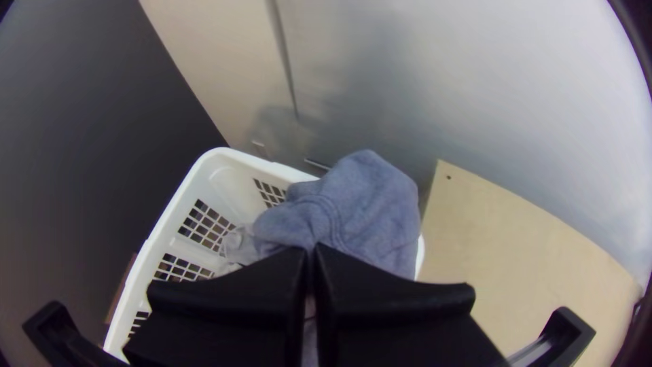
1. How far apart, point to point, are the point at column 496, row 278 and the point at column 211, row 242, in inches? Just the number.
21.7
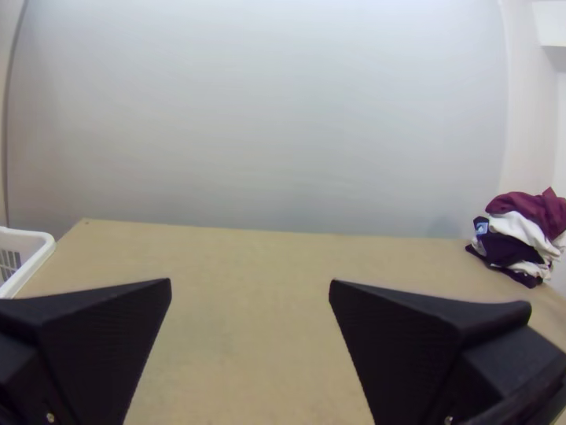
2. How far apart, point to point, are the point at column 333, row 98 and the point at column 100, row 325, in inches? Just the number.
28.2
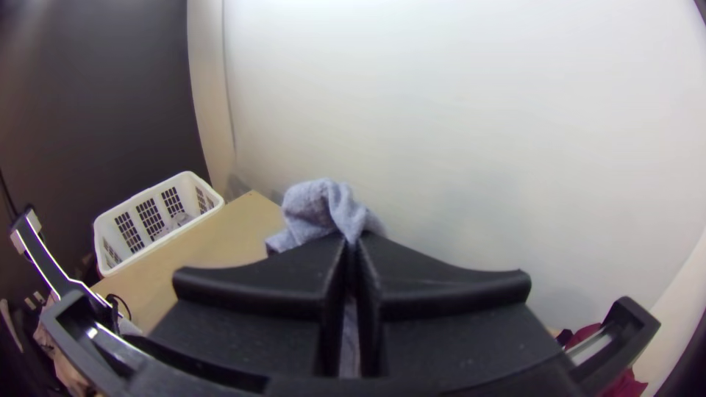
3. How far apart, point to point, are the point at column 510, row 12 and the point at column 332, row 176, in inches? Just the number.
26.7
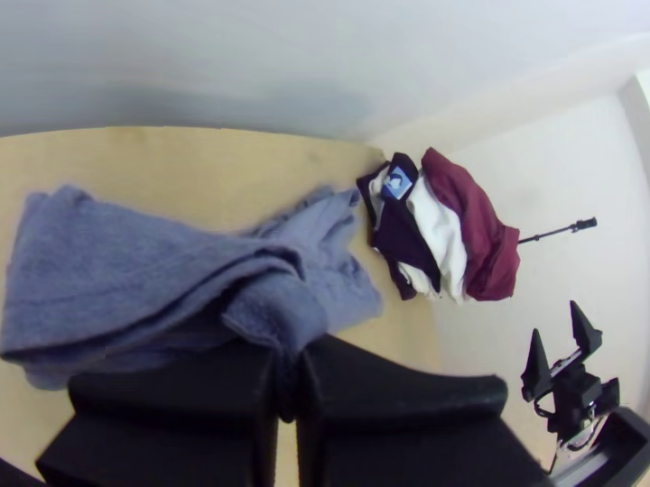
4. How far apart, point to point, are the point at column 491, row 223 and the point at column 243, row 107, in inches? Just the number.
20.8
